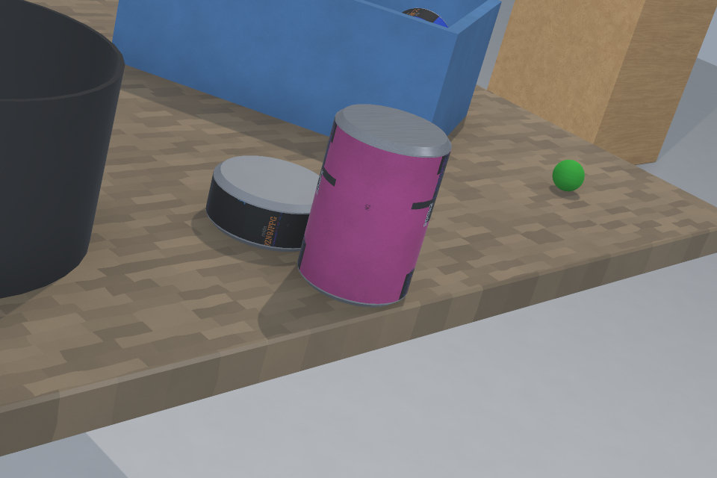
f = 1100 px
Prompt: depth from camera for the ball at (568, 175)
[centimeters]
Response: About 96.6 centimetres.

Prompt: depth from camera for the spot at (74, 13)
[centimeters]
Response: About 109.5 centimetres.

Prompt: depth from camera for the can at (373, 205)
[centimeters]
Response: About 65.2 centimetres.

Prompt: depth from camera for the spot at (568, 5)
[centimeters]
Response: About 339.5 centimetres.

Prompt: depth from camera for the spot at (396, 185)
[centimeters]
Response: About 64.8 centimetres.

